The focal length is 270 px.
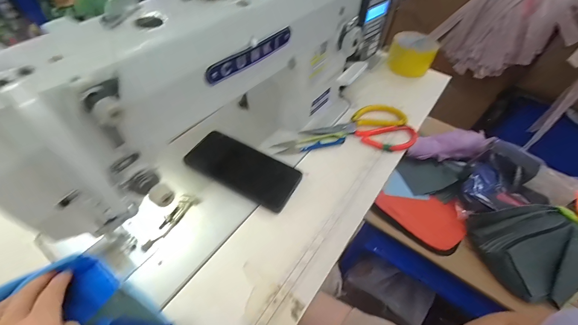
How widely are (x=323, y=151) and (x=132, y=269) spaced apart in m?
0.292

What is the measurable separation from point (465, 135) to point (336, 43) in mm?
517

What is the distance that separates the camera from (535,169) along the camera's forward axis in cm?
64.1

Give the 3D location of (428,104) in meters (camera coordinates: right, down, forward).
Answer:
(0.296, -0.123, 0.579)

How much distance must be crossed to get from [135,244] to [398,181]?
580mm

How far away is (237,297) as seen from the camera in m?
0.297

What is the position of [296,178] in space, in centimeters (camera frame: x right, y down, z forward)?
(1.1, 2.4, 39.3)

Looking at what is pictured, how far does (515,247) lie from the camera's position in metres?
0.544

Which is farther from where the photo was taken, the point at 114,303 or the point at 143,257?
the point at 143,257

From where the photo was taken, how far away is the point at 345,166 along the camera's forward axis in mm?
417

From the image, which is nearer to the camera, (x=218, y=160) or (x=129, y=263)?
(x=129, y=263)

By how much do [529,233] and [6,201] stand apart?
761 mm

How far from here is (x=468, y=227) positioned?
0.602 meters

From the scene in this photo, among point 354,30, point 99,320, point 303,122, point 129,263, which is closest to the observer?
point 99,320

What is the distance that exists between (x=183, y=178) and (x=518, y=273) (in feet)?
2.143

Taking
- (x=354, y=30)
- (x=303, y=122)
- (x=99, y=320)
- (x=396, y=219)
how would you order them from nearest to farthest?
(x=99, y=320)
(x=354, y=30)
(x=303, y=122)
(x=396, y=219)

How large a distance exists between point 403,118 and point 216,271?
0.392 m

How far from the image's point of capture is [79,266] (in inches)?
11.47

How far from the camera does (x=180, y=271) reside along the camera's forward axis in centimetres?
31.0

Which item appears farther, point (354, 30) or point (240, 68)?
point (354, 30)

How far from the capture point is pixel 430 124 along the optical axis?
2.635ft

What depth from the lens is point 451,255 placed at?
1.866 ft

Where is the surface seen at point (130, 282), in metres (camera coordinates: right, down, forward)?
(-0.170, 0.129, 0.292)
